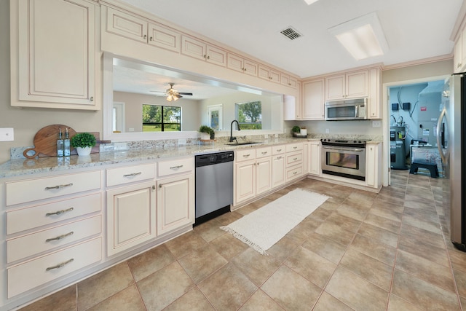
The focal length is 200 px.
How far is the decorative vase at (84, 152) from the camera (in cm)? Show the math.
Edge pixels: (76, 149), (92, 148)
True size ≈ 14.3 cm
Apparent size = sqrt((92 - 76)^2 + (149 - 148)^2) = 16 px
Depth = focal length * true size / apparent size = 200 * 14.3 / 16 = 178.8 cm
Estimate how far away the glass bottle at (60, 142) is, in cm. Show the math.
Edge pixels: (60, 127), (59, 156)
True size ≈ 25.1 cm
Apparent size = sqrt((60 - 59)^2 + (156 - 127)^2) = 29 px
Depth = focal length * true size / apparent size = 200 * 25.1 / 29 = 173.1 cm
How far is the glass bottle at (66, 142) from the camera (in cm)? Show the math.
Edge pixels: (66, 127), (67, 156)
True size ≈ 25.3 cm
Apparent size = sqrt((67 - 66)^2 + (156 - 127)^2) = 29 px
Depth = focal length * true size / apparent size = 200 * 25.3 / 29 = 174.5 cm
